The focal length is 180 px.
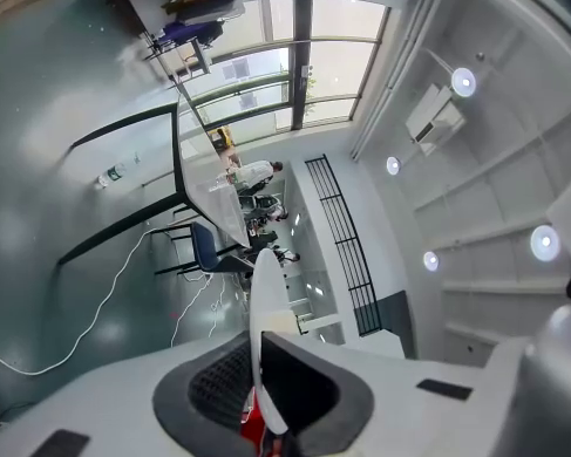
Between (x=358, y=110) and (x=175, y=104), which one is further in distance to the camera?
(x=358, y=110)

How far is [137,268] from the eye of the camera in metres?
0.933

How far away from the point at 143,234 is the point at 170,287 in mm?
505

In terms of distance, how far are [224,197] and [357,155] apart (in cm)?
621.8

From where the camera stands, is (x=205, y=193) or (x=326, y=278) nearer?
(x=205, y=193)

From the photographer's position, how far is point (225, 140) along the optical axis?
4.180 metres

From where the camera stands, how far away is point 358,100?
455.7 cm

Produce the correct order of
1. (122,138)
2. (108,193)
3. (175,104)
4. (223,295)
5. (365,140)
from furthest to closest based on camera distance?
(365,140), (223,295), (122,138), (108,193), (175,104)

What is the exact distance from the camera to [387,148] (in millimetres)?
5547

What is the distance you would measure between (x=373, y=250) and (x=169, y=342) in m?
5.925

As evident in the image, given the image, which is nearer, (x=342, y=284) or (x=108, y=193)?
(x=108, y=193)

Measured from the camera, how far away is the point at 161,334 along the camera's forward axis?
0.936m

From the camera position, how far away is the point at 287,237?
8.054 metres

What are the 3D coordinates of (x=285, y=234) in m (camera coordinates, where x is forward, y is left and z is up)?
(8.074, -0.008, -0.292)

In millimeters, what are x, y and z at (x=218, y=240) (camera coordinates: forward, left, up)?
(3163, 1255, -226)

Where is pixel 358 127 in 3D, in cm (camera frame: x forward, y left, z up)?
(527.9, -240.3, 326.1)

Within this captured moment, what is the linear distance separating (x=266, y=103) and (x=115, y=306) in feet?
16.128

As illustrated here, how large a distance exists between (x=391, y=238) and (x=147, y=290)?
654.2 cm

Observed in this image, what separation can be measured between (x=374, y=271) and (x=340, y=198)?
8.569 feet

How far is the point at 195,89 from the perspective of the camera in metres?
2.895

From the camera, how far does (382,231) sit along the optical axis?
5.727m

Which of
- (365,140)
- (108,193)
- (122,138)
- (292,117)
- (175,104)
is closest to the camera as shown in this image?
(175,104)

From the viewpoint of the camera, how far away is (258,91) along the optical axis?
3572mm
